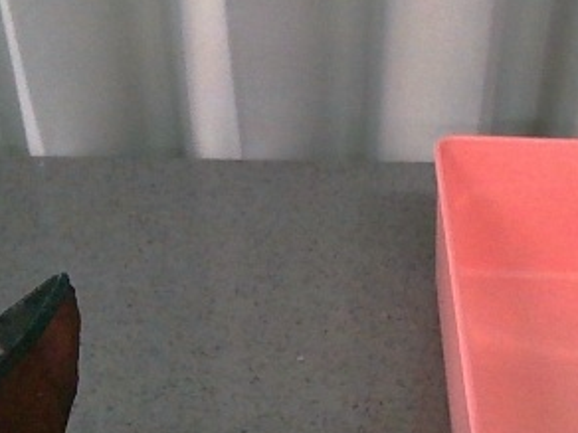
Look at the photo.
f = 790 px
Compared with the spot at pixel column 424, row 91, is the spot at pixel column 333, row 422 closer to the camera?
Yes.
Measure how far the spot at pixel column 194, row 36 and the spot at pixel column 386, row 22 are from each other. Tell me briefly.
It's about 15.3 cm.
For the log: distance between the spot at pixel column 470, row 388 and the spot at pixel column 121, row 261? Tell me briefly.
About 31.6 cm, straight-line.
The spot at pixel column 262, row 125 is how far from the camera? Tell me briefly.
That's 66.5 cm.
